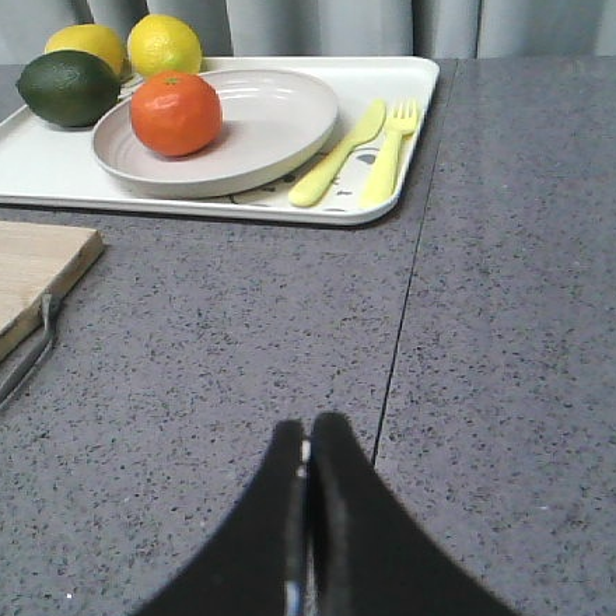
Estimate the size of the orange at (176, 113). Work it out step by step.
Real size ≈ 7.0 cm
Edges: (130, 113), (221, 113)
Size in pixels = 221 − 130 = 91 px
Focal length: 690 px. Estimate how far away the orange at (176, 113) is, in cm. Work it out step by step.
Depth = focal length × real size / size in pixels = 690 × 7.0 / 91 = 53.1 cm
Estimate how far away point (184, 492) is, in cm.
31.2
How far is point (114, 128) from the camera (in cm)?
57.9
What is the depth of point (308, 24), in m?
0.721
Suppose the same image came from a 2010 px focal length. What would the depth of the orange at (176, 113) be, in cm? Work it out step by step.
Depth = focal length × real size / size in pixels = 2010 × 7.0 / 91 = 154.6 cm
